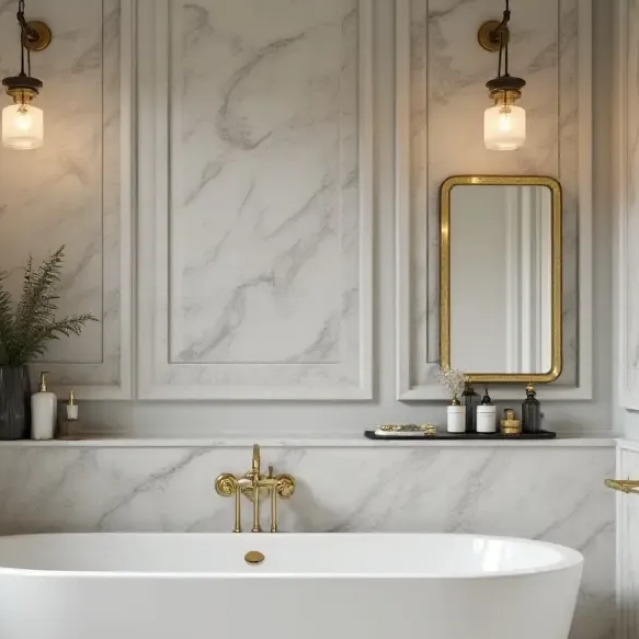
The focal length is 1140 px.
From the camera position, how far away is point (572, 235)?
4.05 meters

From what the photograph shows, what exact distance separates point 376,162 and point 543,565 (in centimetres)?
150

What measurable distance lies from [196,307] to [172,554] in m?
0.86

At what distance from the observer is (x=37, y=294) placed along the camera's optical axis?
3.83m

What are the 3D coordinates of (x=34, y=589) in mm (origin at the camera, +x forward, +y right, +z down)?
(2892, -739, 699)

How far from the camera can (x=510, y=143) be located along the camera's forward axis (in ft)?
12.2

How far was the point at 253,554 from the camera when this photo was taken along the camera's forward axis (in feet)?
11.9

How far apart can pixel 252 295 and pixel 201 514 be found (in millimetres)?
778

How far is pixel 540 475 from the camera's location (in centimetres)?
381

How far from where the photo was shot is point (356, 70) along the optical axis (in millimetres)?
4006

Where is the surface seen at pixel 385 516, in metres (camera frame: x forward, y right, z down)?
(3.78, 0.22, 0.66)

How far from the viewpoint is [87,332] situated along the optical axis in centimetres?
392

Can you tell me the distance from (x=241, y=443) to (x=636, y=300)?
1.38 m

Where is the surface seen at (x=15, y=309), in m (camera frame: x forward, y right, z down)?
(3.90, -1.05, -0.03)

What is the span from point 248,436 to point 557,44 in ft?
5.66

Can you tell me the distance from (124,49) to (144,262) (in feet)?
2.39

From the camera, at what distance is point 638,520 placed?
365 centimetres

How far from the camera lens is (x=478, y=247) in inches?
157
